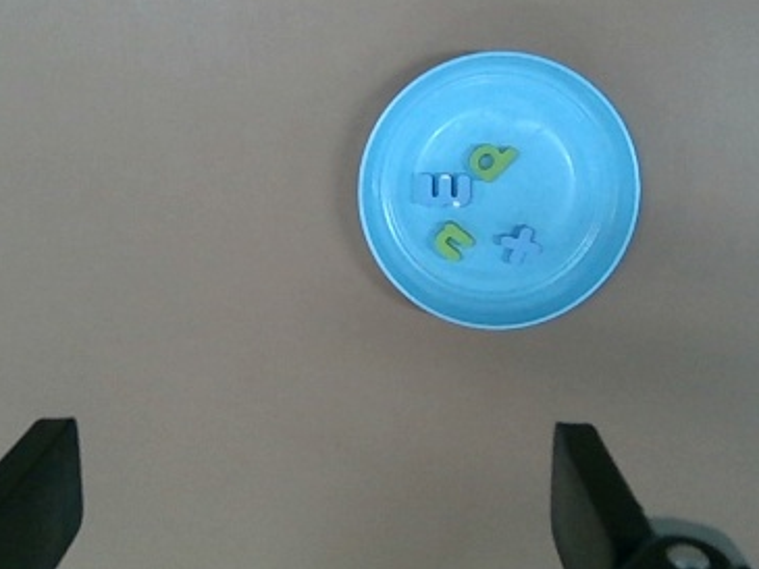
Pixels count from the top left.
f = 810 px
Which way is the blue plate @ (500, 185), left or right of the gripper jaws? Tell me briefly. Right.
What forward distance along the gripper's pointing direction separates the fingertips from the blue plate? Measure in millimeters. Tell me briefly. Roughly 433 mm ahead of the tips.
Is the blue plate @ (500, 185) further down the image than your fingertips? No.
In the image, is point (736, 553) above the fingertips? No.
